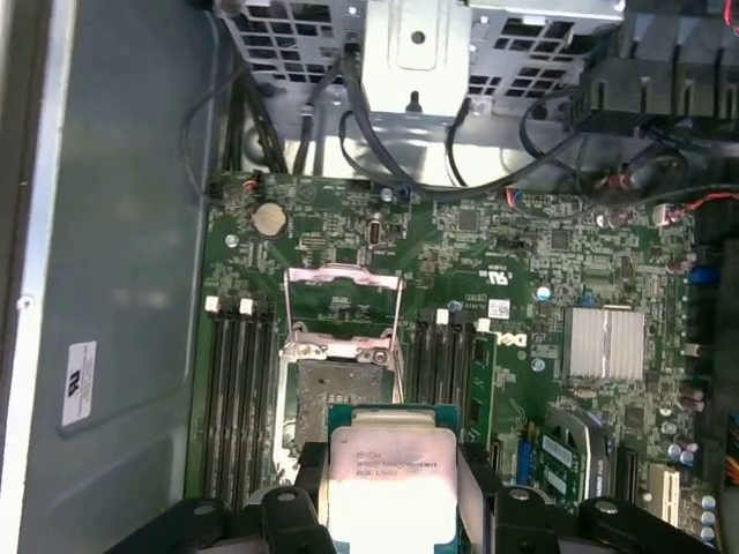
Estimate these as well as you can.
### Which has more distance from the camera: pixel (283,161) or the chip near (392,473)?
pixel (283,161)

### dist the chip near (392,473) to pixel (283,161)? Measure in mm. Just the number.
213

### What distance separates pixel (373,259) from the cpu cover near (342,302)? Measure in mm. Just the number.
33

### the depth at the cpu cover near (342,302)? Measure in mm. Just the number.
283

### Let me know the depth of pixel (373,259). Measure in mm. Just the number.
285

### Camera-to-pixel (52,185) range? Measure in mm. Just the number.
137

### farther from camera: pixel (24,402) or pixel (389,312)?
pixel (389,312)

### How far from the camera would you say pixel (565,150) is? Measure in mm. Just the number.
284

